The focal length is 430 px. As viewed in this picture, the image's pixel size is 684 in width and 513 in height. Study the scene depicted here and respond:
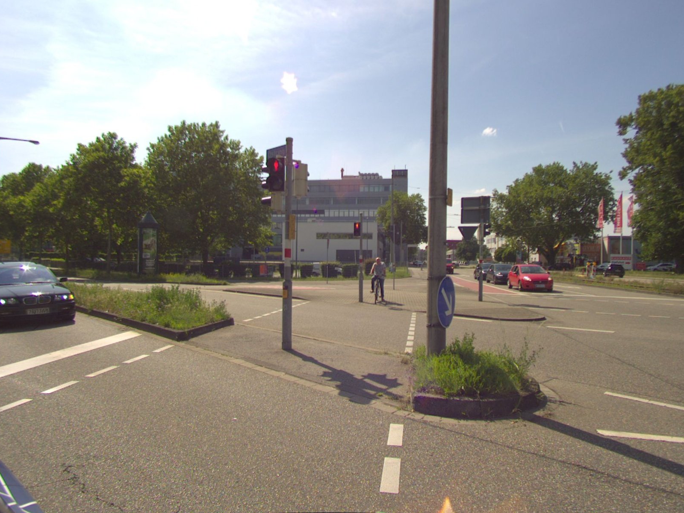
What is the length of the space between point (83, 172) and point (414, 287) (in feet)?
97.6

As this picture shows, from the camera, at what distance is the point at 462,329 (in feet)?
33.2

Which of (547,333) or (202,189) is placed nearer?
(547,333)

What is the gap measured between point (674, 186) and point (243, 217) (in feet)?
165

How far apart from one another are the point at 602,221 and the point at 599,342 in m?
73.3

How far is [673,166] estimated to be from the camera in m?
46.6

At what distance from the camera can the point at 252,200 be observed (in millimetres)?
44730

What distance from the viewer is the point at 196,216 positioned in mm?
40782

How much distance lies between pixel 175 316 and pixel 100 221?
3654cm

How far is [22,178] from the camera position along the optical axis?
194ft

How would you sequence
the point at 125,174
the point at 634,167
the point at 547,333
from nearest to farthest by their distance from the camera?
1. the point at 547,333
2. the point at 125,174
3. the point at 634,167

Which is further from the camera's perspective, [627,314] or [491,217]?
[491,217]

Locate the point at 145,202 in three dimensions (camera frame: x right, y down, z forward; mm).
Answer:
(-19895, -5316, 42660)

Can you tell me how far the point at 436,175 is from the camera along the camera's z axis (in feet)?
16.2

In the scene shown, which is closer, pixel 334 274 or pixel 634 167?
pixel 334 274

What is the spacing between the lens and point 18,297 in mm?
9275

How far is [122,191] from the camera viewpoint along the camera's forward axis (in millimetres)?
37382

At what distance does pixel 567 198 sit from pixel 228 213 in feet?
216

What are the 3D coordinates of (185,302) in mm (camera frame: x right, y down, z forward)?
(-3893, 1108, 10518)

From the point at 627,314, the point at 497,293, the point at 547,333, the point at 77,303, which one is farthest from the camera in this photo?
the point at 497,293

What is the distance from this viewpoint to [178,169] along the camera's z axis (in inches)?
1741

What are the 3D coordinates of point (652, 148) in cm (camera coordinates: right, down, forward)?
(3511, -1189, 4916)

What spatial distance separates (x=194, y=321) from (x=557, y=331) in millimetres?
7949
